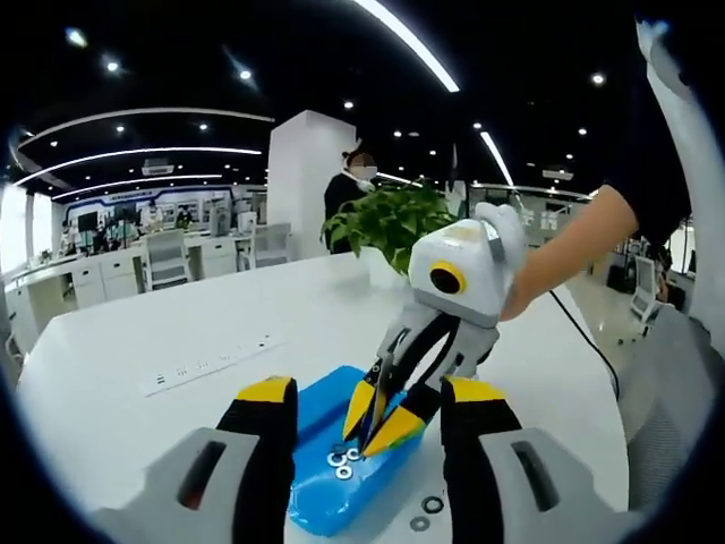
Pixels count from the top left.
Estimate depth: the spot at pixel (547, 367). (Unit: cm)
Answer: 29.2 cm.
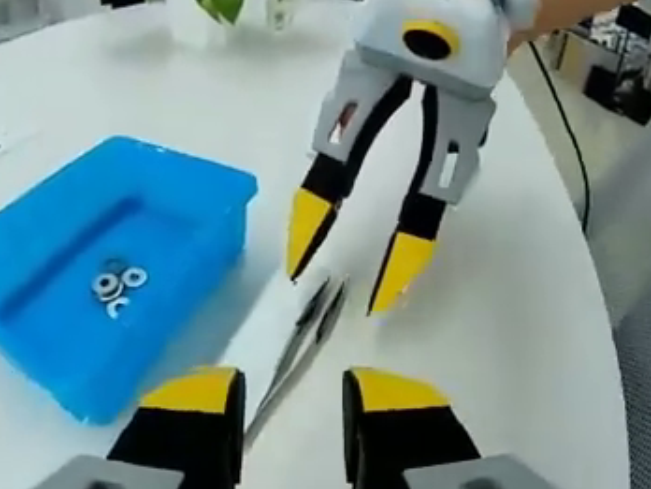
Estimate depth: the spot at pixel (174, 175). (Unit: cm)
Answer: 24.6 cm.
